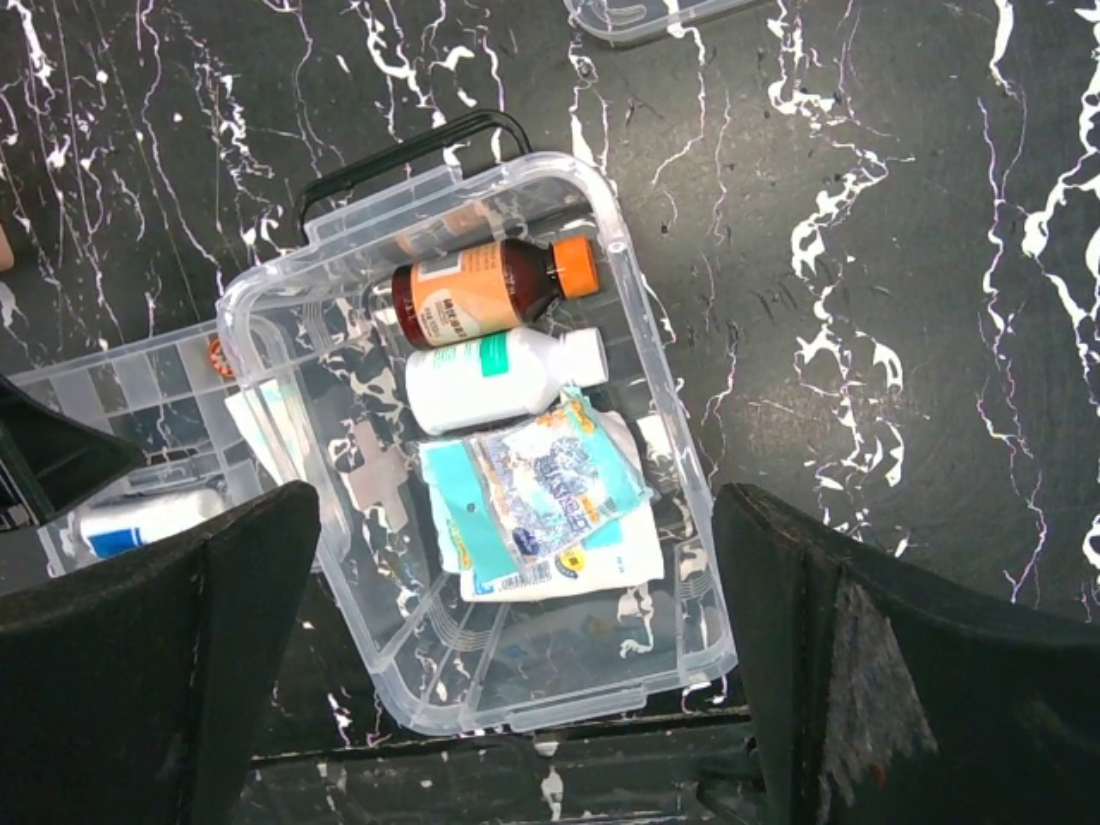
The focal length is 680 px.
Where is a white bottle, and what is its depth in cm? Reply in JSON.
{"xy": [502, 377], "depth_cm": 33.7}
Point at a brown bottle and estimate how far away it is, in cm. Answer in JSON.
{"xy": [471, 293], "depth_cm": 32.6}
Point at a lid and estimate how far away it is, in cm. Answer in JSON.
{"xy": [574, 262], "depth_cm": 32.5}
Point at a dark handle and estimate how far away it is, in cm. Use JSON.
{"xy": [475, 121], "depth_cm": 35.0}
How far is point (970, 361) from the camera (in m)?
0.343
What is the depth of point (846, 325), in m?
0.348
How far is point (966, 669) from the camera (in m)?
0.063
